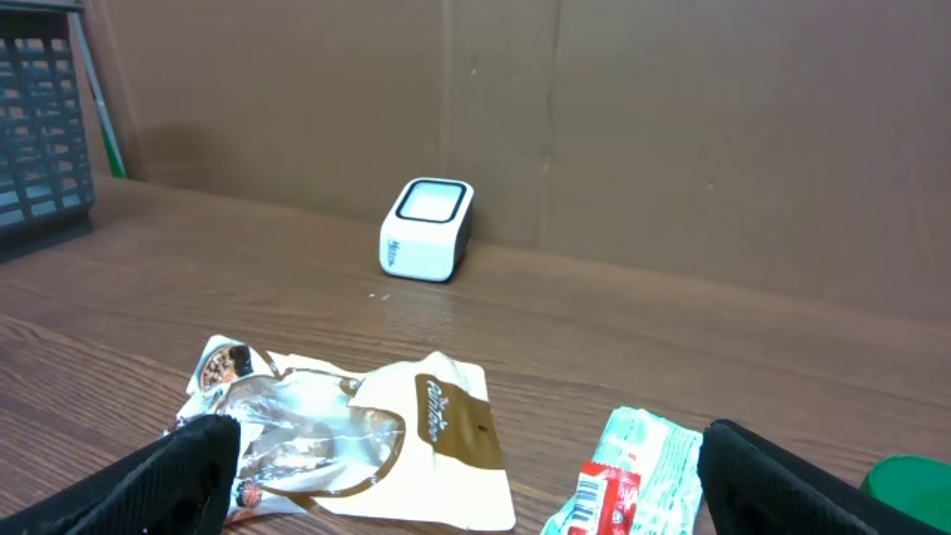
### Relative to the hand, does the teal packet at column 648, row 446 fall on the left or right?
right

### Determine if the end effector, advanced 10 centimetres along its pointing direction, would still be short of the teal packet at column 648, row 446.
yes

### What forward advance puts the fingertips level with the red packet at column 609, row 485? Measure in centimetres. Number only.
12.9

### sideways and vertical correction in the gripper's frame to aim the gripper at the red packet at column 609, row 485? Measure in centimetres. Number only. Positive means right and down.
(8.0, 16.0)

